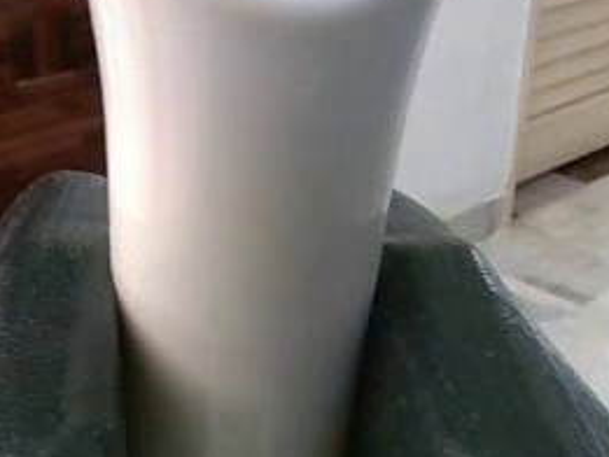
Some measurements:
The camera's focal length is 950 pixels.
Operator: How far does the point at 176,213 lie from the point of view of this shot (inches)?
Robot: 2.5 inches
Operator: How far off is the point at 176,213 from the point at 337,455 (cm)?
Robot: 2.8 centimetres
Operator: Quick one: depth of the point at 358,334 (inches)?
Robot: 2.9 inches
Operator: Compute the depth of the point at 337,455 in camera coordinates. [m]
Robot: 0.081 metres
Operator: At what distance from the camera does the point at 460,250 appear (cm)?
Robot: 8.5 centimetres
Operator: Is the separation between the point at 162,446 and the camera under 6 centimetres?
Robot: no
